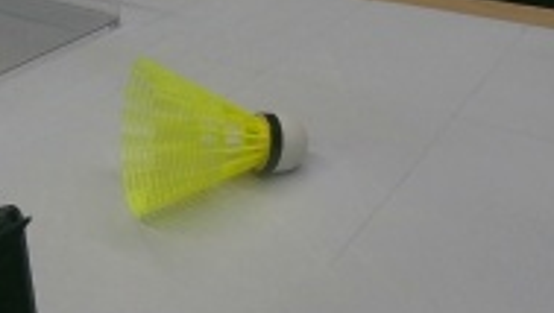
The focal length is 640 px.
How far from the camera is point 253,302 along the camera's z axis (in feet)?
0.725

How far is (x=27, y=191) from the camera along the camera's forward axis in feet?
0.938

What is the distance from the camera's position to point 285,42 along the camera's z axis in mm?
423

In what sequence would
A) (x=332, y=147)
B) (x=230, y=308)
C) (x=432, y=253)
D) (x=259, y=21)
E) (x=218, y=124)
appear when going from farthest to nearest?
(x=259, y=21) > (x=332, y=147) > (x=218, y=124) > (x=432, y=253) > (x=230, y=308)

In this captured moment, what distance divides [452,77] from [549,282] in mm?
171

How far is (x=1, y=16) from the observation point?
1.252 feet

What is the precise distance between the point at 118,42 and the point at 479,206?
0.271 meters

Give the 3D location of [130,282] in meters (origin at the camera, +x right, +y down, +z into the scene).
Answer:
(-0.054, 0.046, 0.232)

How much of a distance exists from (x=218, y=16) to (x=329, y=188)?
0.232 meters

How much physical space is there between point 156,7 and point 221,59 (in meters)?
0.115

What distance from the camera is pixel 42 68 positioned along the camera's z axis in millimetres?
399

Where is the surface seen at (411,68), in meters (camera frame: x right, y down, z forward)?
(0.080, -0.052, 0.382)

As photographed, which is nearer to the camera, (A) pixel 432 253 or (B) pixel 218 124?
(A) pixel 432 253

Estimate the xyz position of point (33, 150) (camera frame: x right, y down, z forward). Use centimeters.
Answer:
(-11.9, -0.3, 31.6)

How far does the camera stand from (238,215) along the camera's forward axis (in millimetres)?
265

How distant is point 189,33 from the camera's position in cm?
44.2

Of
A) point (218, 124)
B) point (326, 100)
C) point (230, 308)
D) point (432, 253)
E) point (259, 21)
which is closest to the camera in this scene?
point (230, 308)

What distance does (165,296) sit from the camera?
22.5 cm

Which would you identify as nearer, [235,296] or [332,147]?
[235,296]

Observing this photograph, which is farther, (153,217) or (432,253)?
(153,217)

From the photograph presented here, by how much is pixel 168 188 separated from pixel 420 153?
0.121 m

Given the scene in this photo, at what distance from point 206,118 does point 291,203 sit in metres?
0.051

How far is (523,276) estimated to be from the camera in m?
0.228
